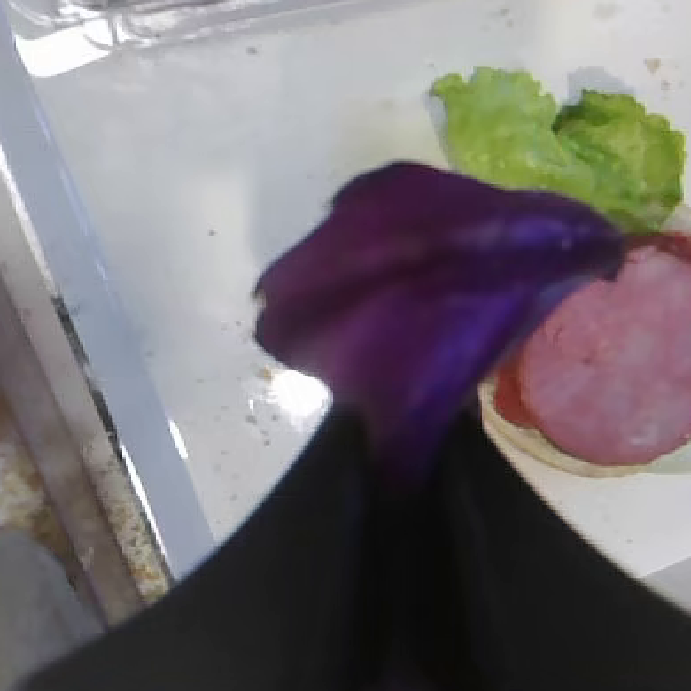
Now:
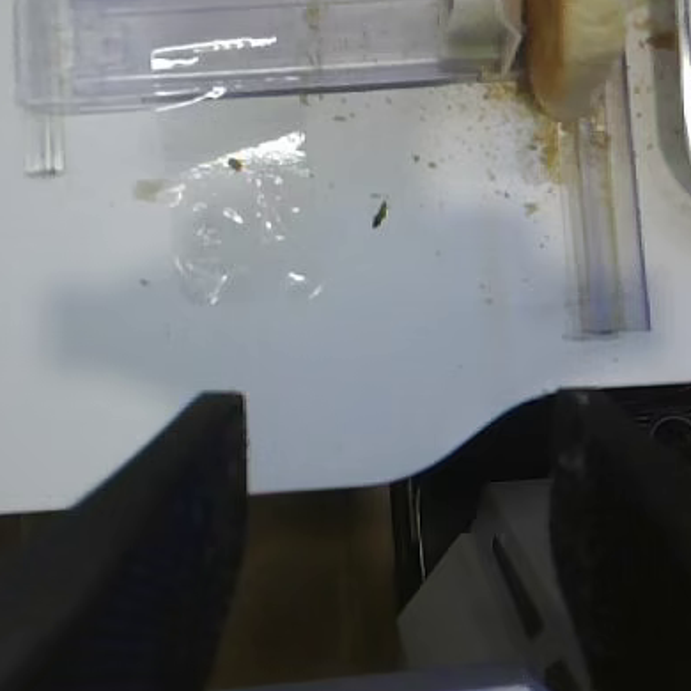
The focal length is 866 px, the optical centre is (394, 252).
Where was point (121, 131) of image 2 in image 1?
out of view
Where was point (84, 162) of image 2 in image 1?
out of view
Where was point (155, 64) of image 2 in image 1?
out of view
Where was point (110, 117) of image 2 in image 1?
out of view
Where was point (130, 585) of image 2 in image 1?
on the gripper
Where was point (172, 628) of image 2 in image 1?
on the gripper
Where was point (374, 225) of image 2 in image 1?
out of view
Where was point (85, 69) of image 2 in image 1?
out of view
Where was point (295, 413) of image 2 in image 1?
out of view
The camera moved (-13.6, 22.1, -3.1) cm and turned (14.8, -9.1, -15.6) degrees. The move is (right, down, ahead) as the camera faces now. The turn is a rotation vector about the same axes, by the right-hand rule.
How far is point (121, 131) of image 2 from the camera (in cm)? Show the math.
Same point in image 1: out of view, so can't triangulate
Estimated depth ≈ 27.2 cm
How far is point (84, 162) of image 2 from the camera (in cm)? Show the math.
Same point in image 1: out of view, so can't triangulate
Estimated depth ≈ 27.1 cm
